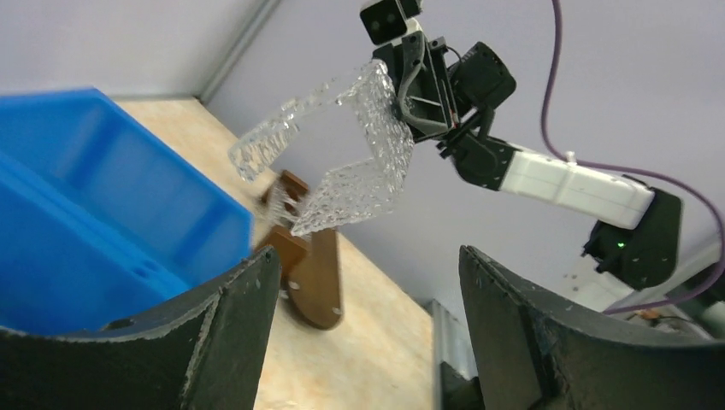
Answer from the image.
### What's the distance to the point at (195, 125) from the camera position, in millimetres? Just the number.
696

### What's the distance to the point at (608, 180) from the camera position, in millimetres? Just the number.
447

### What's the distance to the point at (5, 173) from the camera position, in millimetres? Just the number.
242

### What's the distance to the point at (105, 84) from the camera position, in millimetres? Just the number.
582

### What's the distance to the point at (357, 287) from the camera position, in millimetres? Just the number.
697

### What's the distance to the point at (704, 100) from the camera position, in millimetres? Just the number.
703

